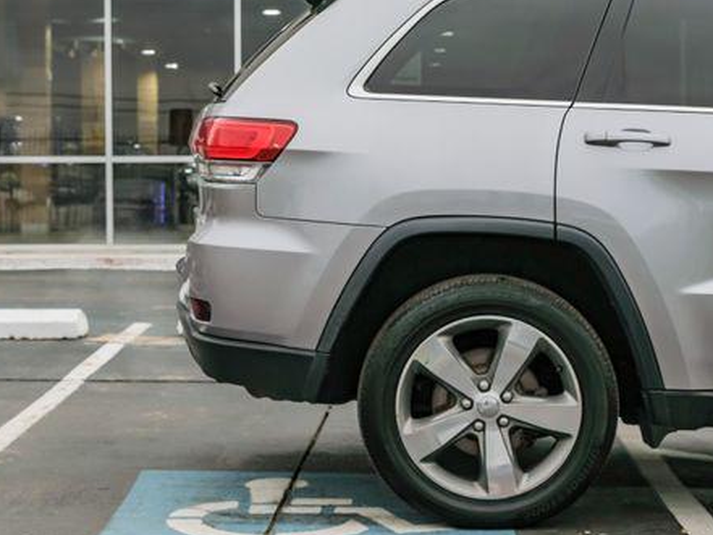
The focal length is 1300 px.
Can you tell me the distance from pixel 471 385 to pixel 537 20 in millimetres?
1317

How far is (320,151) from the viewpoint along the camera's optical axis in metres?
4.46

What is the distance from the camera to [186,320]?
4.86 metres

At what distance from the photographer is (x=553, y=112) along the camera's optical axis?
175 inches

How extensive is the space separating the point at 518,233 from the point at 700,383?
804 millimetres

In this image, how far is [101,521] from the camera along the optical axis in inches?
188

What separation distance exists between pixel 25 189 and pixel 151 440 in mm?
10079

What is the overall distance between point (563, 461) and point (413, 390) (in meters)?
0.57

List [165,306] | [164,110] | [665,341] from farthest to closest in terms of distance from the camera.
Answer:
1. [164,110]
2. [165,306]
3. [665,341]

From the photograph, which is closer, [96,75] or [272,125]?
[272,125]

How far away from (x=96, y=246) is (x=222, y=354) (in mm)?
11257

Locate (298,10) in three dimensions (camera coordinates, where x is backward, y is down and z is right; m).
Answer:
(-15.35, -3.05, -0.69)

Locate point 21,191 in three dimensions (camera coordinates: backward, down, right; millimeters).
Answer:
(-15609, -912, -4014)

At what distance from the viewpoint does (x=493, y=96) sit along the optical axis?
451 centimetres

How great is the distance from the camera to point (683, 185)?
4.34 meters

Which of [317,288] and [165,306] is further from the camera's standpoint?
[165,306]

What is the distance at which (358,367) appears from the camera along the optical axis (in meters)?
4.68

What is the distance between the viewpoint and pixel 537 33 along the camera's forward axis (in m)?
4.60

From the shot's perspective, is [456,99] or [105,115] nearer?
[456,99]

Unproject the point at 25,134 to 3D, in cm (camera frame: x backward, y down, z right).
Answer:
(-1556, -159, -397)

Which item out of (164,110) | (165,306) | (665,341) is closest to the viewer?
(665,341)

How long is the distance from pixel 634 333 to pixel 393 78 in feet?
3.98

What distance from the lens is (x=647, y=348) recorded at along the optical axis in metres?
4.38
